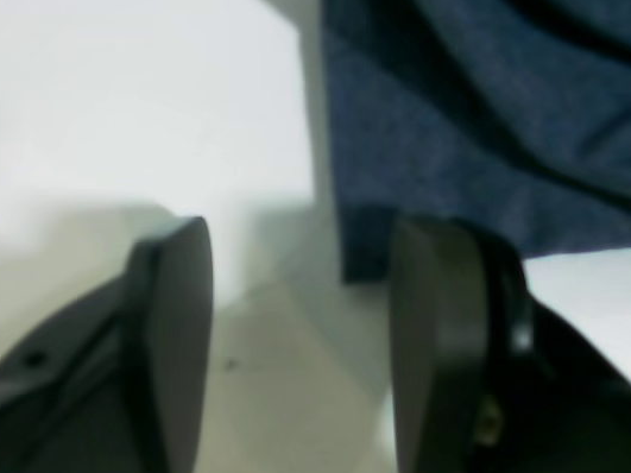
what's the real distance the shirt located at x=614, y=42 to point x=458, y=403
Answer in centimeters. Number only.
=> 7.9
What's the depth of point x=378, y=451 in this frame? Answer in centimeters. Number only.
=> 12.0
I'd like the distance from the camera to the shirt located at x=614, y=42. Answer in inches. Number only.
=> 4.8
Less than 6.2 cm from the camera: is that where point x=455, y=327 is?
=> no
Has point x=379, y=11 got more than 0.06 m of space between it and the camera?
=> yes
